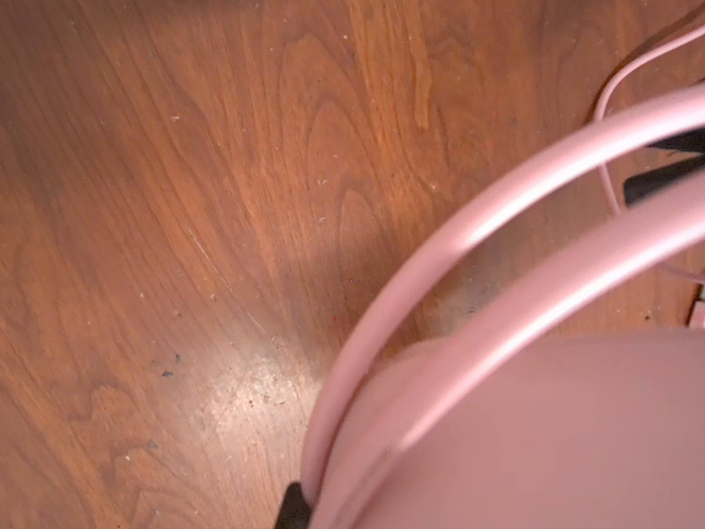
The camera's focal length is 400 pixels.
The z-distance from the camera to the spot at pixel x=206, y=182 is 16.3 cm.
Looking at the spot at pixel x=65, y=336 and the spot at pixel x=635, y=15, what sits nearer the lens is the spot at pixel x=65, y=336.
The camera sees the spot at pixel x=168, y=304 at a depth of 16.8 cm.
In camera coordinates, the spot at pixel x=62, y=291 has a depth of 15.1 cm.
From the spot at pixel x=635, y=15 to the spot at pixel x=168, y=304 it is 27.4 cm.
